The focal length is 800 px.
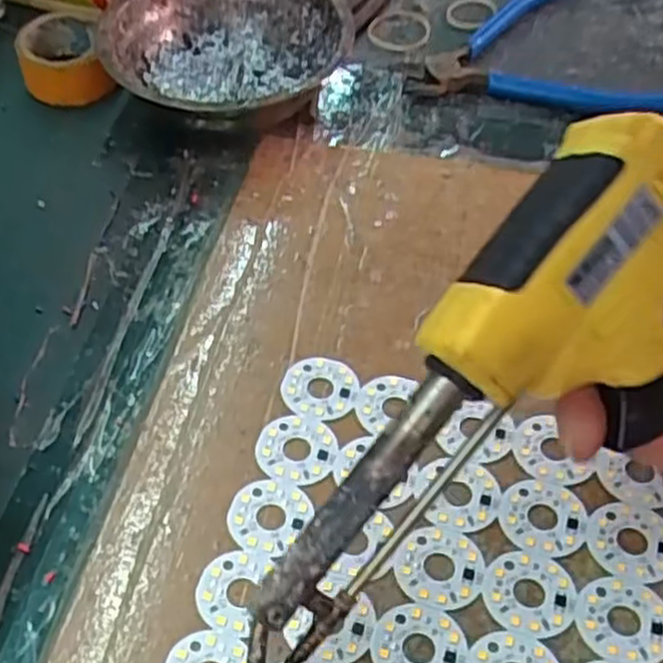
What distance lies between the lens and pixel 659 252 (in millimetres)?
224

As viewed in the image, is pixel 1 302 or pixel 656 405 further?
pixel 1 302

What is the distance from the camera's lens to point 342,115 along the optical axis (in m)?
0.45

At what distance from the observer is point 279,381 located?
32.5 centimetres

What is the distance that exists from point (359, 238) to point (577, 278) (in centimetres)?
17.6

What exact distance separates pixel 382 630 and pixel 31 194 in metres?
0.28

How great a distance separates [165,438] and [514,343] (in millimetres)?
150

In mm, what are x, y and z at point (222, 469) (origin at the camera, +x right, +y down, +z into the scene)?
(-41, 52, 294)

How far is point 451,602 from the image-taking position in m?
0.26

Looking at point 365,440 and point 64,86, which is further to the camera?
point 64,86

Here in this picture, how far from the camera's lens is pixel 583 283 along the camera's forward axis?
0.22m

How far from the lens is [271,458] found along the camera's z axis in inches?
11.70

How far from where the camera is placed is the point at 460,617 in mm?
259

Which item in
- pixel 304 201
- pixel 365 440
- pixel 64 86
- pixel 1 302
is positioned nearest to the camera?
pixel 365 440

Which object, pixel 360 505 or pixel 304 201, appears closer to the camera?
pixel 360 505

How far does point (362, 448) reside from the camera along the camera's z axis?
30.4 centimetres

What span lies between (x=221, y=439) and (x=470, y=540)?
0.329 ft

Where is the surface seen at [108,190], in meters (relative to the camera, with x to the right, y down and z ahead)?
(-0.113, -0.069, 0.405)

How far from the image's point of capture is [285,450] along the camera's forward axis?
301 mm

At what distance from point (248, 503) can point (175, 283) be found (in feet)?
0.40

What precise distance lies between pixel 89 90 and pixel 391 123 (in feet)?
0.53

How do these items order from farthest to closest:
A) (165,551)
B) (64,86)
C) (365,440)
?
(64,86)
(365,440)
(165,551)

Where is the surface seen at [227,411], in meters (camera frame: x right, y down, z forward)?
(-0.042, 0.032, 0.313)
